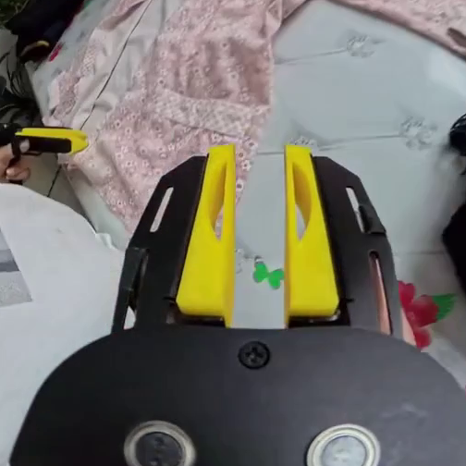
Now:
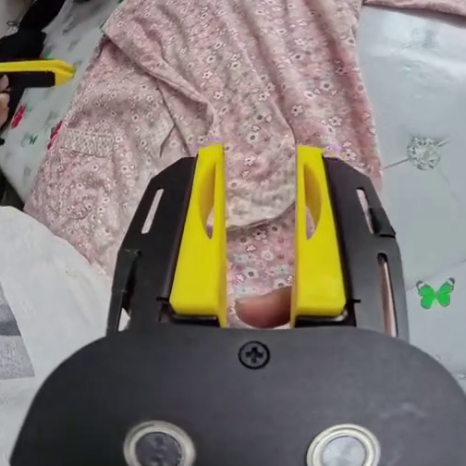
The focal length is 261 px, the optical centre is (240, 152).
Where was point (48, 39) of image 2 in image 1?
out of view
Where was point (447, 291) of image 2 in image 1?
hidden
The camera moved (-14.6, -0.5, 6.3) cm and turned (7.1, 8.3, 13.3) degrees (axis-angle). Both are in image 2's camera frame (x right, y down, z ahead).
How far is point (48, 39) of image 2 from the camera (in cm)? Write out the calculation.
Same point in image 1: out of view, so can't triangulate
Depth by eye ≈ 68.3 cm
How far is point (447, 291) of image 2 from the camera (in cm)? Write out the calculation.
Same point in image 1: hidden, so can't triangulate
Depth by eye ≈ 18.0 cm
